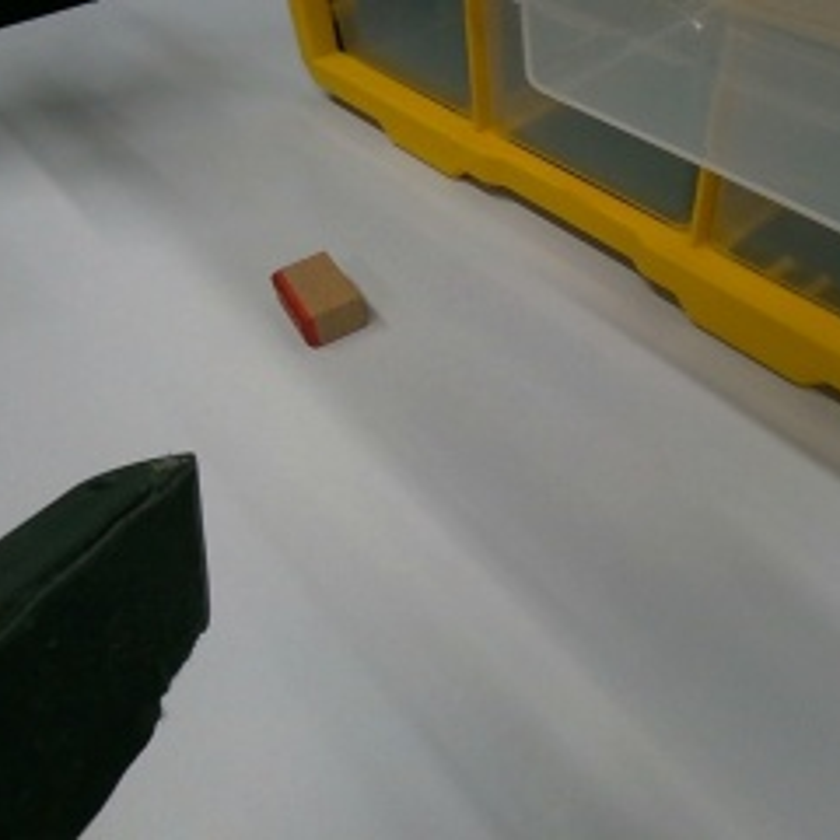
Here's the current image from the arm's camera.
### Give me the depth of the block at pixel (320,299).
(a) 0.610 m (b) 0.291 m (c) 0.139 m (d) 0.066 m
b

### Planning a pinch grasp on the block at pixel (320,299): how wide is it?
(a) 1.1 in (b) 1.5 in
a

